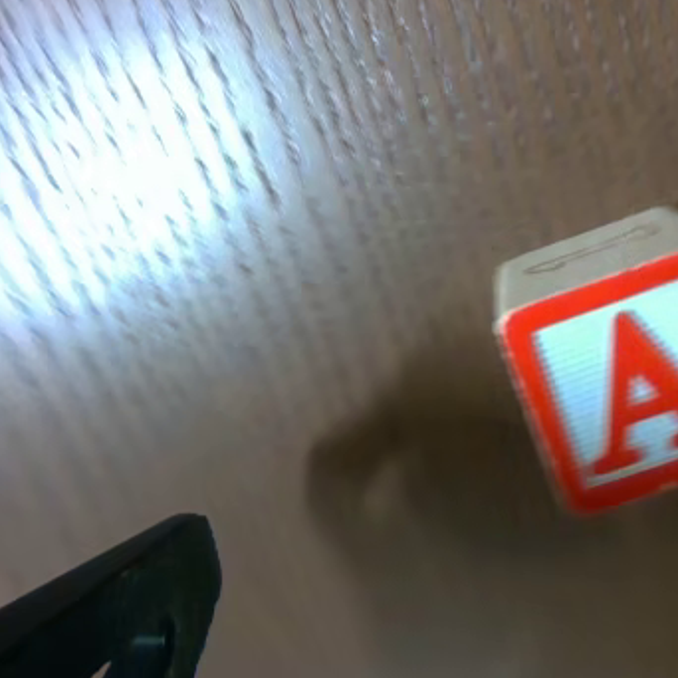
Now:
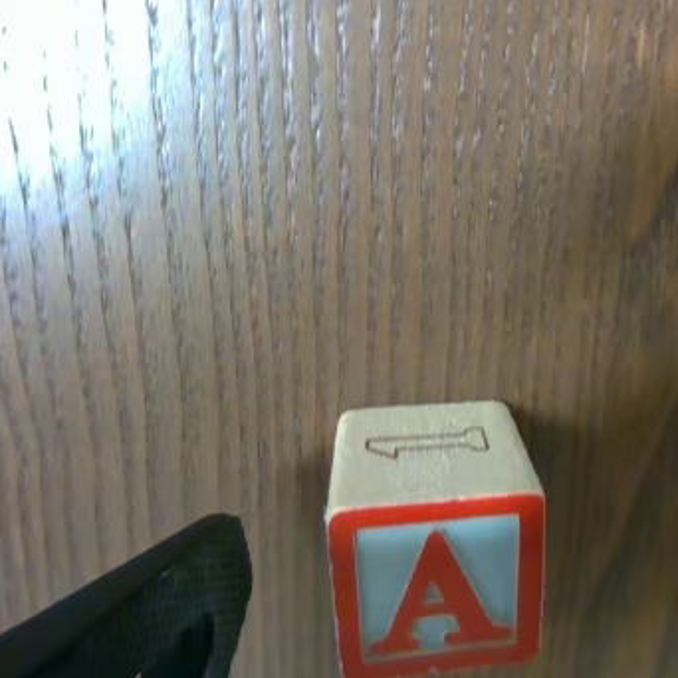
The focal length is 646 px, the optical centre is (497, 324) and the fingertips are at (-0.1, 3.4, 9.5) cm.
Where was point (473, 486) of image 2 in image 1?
[649, 257]
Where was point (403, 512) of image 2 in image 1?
[577, 298]
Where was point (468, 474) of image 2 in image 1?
[642, 253]
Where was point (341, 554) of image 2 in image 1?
[526, 362]
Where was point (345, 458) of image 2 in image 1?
[508, 286]
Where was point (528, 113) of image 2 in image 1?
out of view
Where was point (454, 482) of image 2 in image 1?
[628, 262]
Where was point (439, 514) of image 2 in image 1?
[617, 292]
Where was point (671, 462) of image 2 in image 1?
out of view
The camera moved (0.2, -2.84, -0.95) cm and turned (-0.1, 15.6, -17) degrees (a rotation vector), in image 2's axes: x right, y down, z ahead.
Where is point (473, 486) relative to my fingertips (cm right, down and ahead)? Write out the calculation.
Match in image 1: (649, 257)
Lens distortion: small
Corrected for the turn = (649, 257) rotated by (0.1, -15.6, 17) degrees = (486, 278)
Shift in y = 278 - 486 = -208 px
Pixels from centre = 278 - 324 = -46 px
Depth = (focal length * move down - pixels from centre * move ahead) / shift = (646 * (-2.84) - (-46) * (-0.95)) / (-208) = (-1834.64 - 43.7) / (-208) = -1878.34 / (-208) = 9.0 cm
Right of the camera = (x - centre x) * depth / focal length = (473 - 497) * 9.0 / 646 = -0.3 cm
Down from the camera = (y - centre y) * depth / focal length = (486 - 324) * 9.0 / 646 = 2.3 cm
Offset = (right, down, depth) - fingertips = (-0.3, 2.3, 9.0) - (-0.1, 3.4, 9.5) = (-0.2, -1.1, -0.5) cm
Between the fingers? maybe
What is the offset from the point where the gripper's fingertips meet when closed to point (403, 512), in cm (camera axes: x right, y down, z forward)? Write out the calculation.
Match in image 1: (577, 298)
Lens distortion: small
Corrected for the turn = (577, 298) rotated by (0.1, -15.6, 17) degrees = (407, 295)
Shift in y = 295 - 512 = -217 px
Pixels from centre = 295 - 324 = -29 px
Depth = (focal length * move down - pixels from centre * move ahead) / shift = (646 * (-2.84) - (-29) * (-0.95)) / (-217) = (-1834.64 - 27.55) / (-217) = -1862.19 / (-217) = 8.6 cm
Right of the camera = (x - centre x) * depth / focal length = (403 - 497) * 8.6 / 646 = -1.3 cm
Down from the camera = (y - centre y) * depth / focal length = (512 - 324) * 8.6 / 646 = 2.5 cm
Offset = (right, down, depth) - fingertips = (-1.3, 2.5, 8.6) - (-0.1, 3.4, 9.5) = (-1.2, -0.9, -0.9) cm
Between the fingers? maybe
